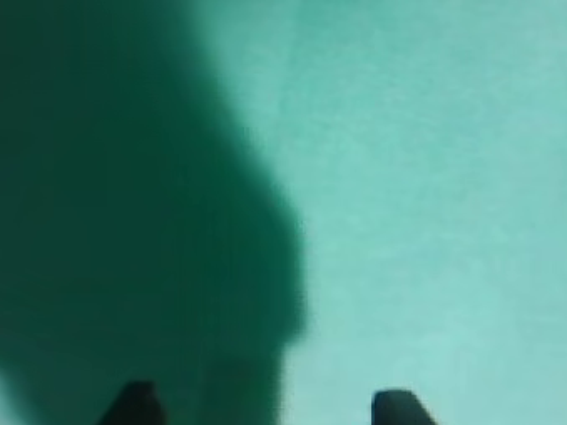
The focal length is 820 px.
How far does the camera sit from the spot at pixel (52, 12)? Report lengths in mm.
Roughly 123 millimetres from the viewpoint.

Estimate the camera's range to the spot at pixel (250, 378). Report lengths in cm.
It's roughly 14.2 centimetres from the lens.

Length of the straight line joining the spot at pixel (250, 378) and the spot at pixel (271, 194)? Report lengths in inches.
About 1.3 inches, straight-line.

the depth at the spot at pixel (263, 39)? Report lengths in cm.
About 13.3 centimetres.

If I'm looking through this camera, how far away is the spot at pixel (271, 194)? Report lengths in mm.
Estimated at 138 millimetres.

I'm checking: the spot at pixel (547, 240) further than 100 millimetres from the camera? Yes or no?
Yes

